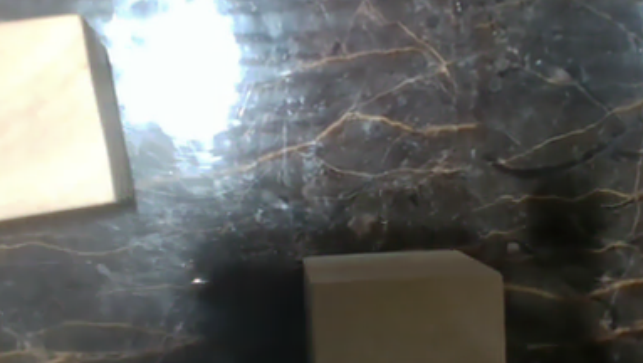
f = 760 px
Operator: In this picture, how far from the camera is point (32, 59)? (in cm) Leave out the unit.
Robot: 19.0
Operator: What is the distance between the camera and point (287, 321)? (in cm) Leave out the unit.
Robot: 25.1
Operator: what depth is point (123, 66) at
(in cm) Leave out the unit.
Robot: 24.1
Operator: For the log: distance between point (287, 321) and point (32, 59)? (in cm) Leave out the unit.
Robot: 11.6
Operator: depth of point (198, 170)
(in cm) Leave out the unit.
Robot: 24.5
